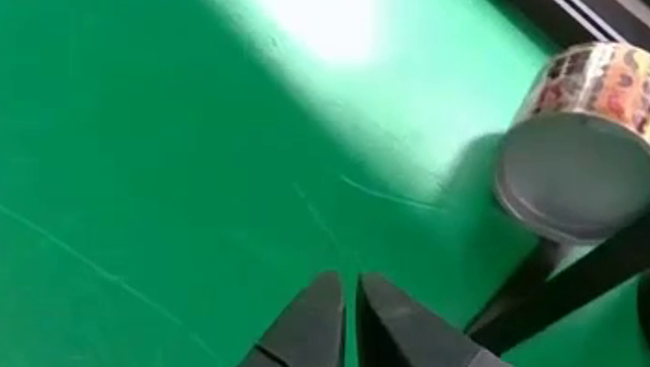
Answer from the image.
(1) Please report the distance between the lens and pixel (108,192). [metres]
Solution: Approx. 0.207 metres.
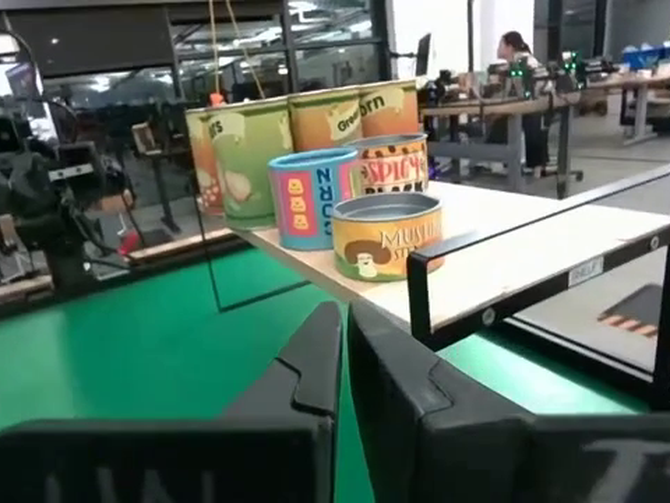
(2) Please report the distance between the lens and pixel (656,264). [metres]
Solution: Approx. 2.375 metres.
